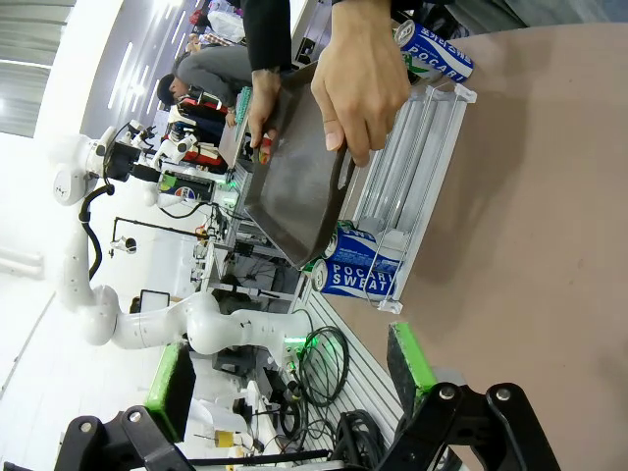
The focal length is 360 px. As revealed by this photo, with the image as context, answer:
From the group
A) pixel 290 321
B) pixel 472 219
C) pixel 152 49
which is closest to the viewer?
pixel 472 219

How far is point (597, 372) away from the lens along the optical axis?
0.26 meters

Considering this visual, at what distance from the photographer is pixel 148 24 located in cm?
433.1

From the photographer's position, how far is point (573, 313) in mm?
306

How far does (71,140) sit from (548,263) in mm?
935

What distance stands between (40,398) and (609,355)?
10.671 ft

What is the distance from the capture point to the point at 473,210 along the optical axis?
0.47 m

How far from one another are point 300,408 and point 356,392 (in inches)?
11.87

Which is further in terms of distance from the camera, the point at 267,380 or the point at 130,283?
the point at 130,283

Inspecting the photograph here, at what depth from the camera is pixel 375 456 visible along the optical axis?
689 millimetres

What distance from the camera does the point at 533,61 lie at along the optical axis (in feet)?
1.28

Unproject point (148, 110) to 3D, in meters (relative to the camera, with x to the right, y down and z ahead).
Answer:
(-2.539, -2.035, 4.783)

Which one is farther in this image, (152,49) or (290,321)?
(152,49)

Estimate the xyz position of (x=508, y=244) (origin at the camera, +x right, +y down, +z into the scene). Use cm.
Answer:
(24.4, 0.2, 40.4)

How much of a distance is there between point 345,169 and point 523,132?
25.1 centimetres

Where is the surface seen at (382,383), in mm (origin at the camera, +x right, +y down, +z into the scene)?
(158, 327, 782)

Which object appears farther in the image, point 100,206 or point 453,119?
point 100,206

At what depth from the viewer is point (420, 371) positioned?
0.366 ft

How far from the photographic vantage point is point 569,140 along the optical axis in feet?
1.11

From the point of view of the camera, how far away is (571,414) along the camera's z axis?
0.27 metres

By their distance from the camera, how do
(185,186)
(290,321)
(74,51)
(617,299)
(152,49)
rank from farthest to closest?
(152,49) > (74,51) > (290,321) > (185,186) > (617,299)

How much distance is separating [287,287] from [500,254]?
3.01 metres

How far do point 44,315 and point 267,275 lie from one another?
2.49 meters
